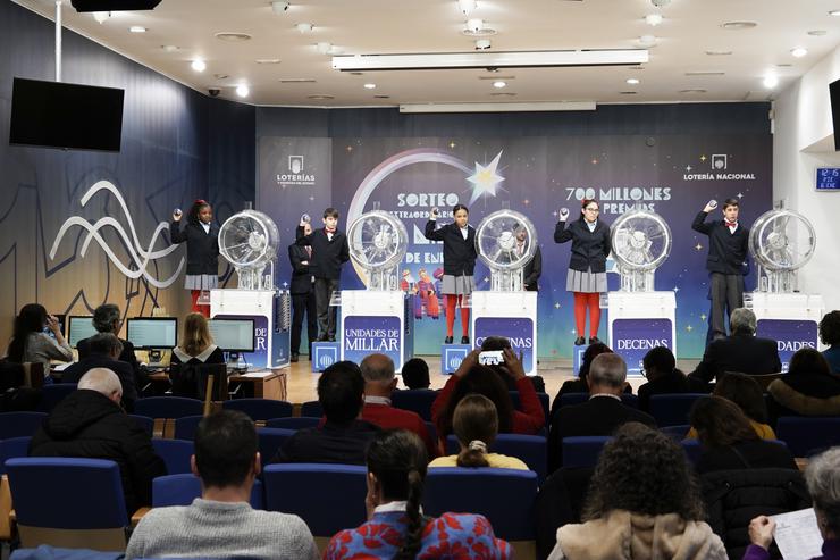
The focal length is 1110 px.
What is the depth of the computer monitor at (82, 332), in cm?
900.0
